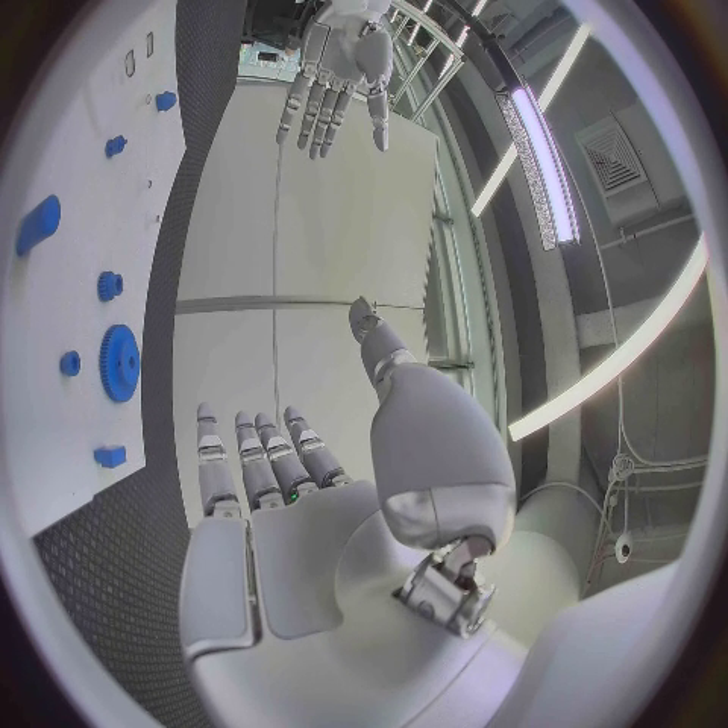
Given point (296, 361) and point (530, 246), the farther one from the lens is point (530, 246).
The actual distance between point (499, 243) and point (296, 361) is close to 2.30 m.
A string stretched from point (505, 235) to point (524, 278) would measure 0.43 m.
